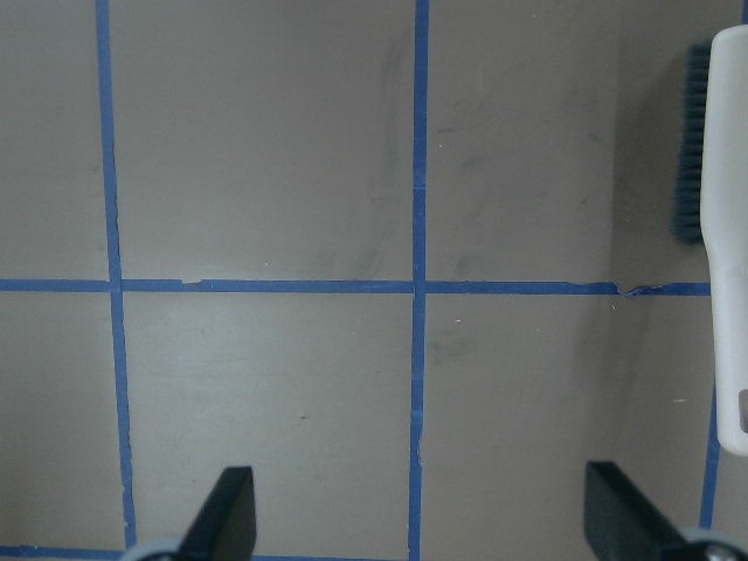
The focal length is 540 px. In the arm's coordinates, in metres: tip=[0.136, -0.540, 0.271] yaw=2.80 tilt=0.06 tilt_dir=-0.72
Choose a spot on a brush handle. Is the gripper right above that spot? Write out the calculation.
Brush handle: pixel (726, 127)
Going straight down, the gripper lands at: (411, 328)
Error right in the image ≈ 0.208 m
Error up in the image ≈ 0.141 m
Image right, in the arm's axes = (cos(yaw), sin(yaw)) = (cos(2.80), sin(2.80)) = (-0.942, 0.335)
Image up, in the arm's axes = (-sin(yaw), cos(yaw)) = (-0.335, -0.942)
Move = error right × image right + error up × image up = 0.208 × (-0.942, 0.335) + 0.141 × (-0.335, -0.942) = (-0.243, -0.063) m
Target = tip + move = (0.136, -0.540) + (-0.243, -0.063) = (-0.107, -0.603) m
Length of the move = √((-0.243)² + (-0.063)²) = 0.251 m
Lined up (within 0.02 m)? 0.251 ≥ 0.02, so no
